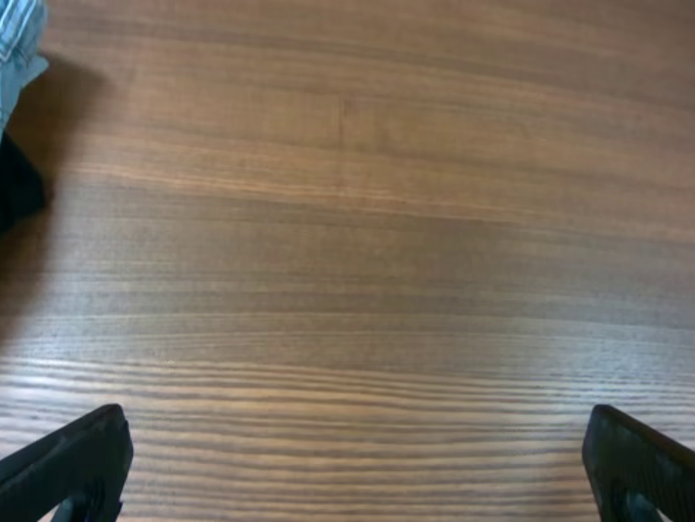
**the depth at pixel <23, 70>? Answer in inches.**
11.7 inches.

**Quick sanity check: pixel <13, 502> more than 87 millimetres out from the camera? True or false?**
False.

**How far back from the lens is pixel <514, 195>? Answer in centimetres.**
38.9 centimetres.

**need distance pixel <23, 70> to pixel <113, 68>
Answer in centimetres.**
7.0 centimetres.

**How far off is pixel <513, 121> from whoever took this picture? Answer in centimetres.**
41.7 centimetres.

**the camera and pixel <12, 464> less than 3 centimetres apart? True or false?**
False.

